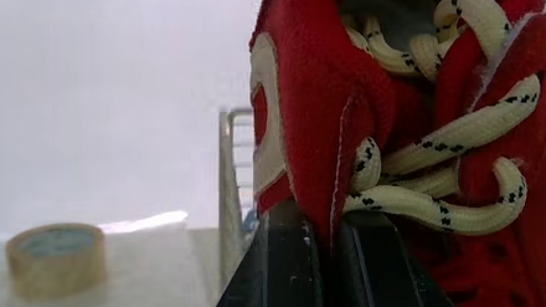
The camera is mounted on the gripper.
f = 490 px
How wide is the tape roll seen at (57, 258) where the fingers would close on it? I need it in inches. Round it.
4 inches

For this image, determine the depth of the tape roll seen at (57, 258). I need it in inches. Round it.
20 inches

